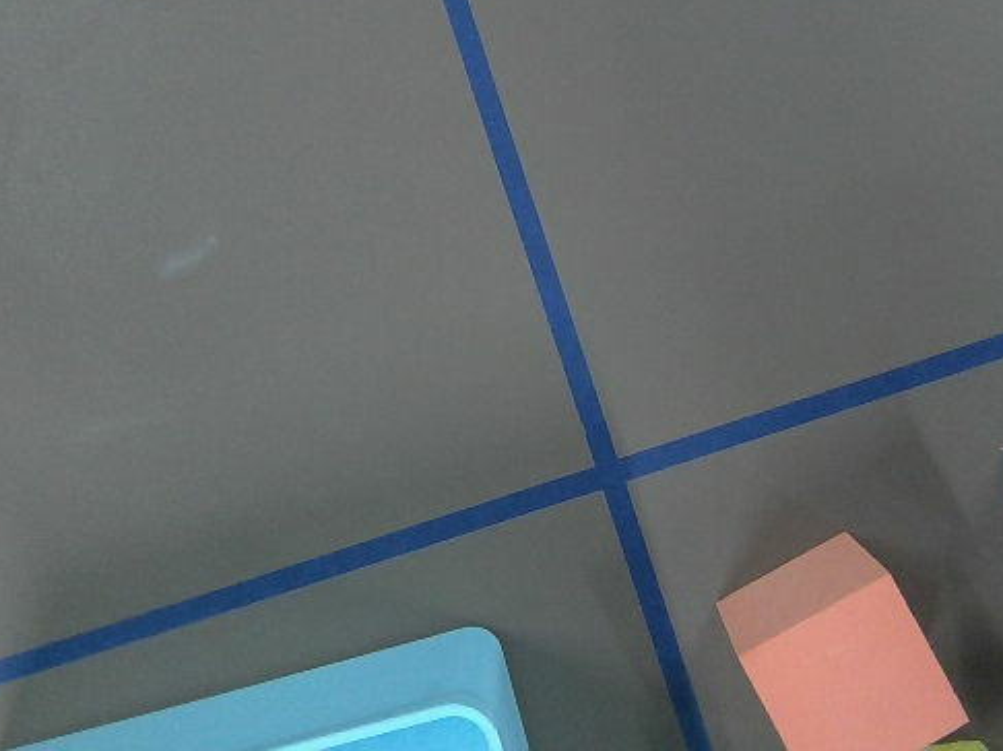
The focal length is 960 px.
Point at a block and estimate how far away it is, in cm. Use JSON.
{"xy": [834, 652], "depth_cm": 33.3}
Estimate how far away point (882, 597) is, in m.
0.335
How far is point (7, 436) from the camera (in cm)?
39.6
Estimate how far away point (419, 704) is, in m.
0.313
